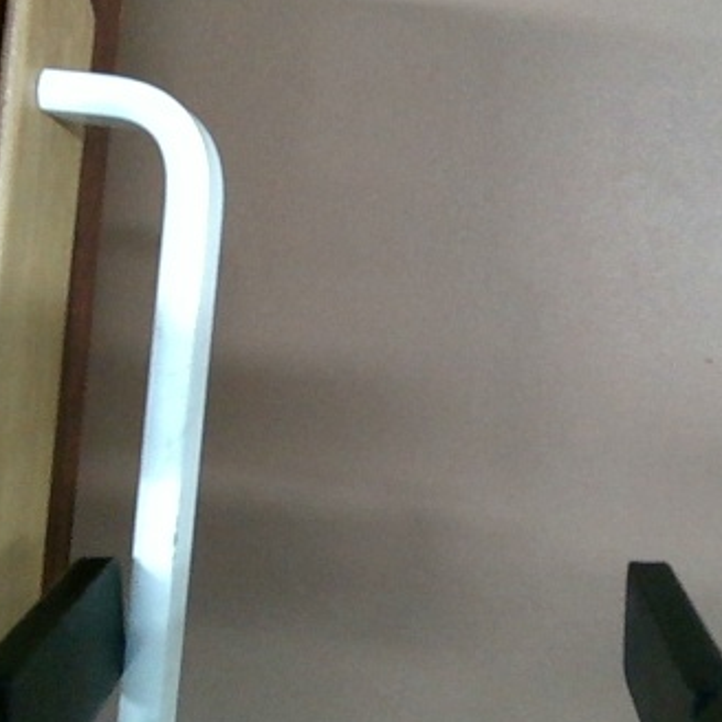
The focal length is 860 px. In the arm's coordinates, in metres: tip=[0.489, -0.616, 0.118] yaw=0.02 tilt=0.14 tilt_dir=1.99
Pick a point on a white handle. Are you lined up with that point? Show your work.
White handle: at (67, 93)
Going straight down, the gripper lands at: (421, 480)
Offset right in the picture ≈ -0.047 m
Offset up in the picture ≈ 0.094 m
Picture right, in the arm's axes = (cos(yaw), sin(yaw)) = (cos(0.02), sin(0.02)) = (1.000, 0.020)
Picture up, in the arm's axes = (-sin(yaw), cos(yaw)) = (-0.020, 1.000)
Move = offset right × picture right + offset up × picture up = -0.047 × (1.000, 0.020) + 0.094 × (-0.020, 1.000) = (-0.049, 0.093) m
Goal = tip + move = (0.489, -0.616) + (-0.049, 0.093) = (0.440, -0.523) m
Distance to move = √((-0.049)² + 0.093²) = 0.105 m
Lined up (within 0.02 m)? 0.105 ≥ 0.02, so no
